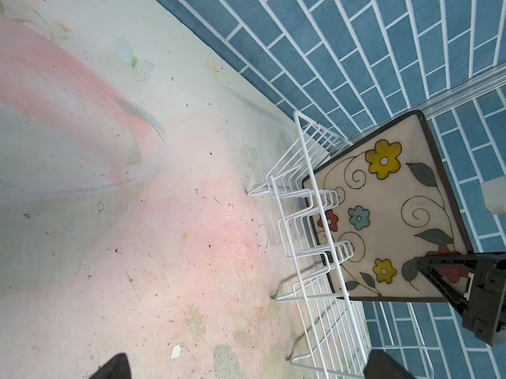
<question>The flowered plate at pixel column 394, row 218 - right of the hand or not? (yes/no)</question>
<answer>yes</answer>
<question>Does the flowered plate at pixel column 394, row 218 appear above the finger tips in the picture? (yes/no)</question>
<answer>yes</answer>
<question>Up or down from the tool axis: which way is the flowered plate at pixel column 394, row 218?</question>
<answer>down</answer>
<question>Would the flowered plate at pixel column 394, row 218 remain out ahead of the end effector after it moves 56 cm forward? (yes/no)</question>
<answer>no</answer>
